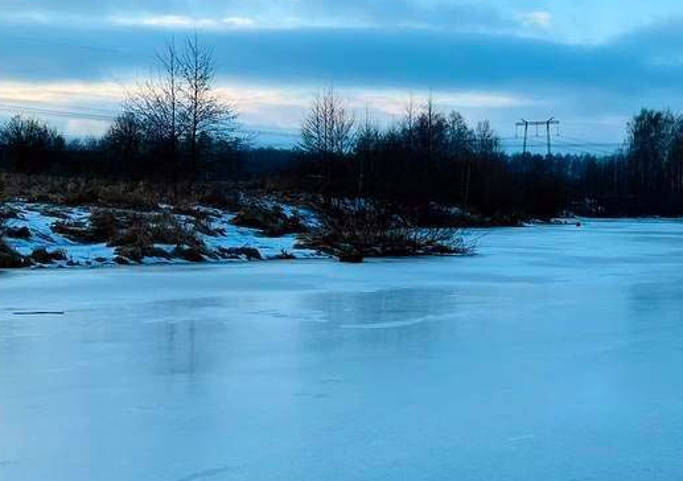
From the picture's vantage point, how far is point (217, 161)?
26.9 metres

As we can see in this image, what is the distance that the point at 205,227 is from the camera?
15.1 meters

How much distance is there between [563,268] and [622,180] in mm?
54652

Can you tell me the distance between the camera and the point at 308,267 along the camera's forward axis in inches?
499

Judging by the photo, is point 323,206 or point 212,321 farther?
point 323,206

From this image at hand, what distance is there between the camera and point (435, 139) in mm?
28023

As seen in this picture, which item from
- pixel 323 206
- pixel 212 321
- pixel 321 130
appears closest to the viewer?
pixel 212 321

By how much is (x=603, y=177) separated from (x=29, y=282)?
58.5m

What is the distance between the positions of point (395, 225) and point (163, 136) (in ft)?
40.3

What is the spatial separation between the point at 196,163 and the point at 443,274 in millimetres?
16020

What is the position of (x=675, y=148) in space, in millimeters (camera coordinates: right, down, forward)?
(22325, -6154, 64928)

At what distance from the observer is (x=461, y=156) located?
109 ft

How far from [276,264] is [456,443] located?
992cm

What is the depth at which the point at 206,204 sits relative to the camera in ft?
59.9

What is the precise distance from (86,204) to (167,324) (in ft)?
30.8

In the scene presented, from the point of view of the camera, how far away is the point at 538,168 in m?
42.5

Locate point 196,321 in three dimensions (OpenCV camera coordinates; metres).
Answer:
(-0.91, 0.52, 6.86)

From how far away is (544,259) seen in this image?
14.4 m

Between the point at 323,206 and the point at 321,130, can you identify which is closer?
the point at 323,206

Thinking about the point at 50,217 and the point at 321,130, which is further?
the point at 321,130

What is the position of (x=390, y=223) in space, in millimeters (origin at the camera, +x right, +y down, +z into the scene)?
(782, -264, 15846)

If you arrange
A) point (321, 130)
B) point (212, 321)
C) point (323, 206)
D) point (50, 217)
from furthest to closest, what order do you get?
point (321, 130) > point (323, 206) > point (50, 217) > point (212, 321)

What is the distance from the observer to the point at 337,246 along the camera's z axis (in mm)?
14742
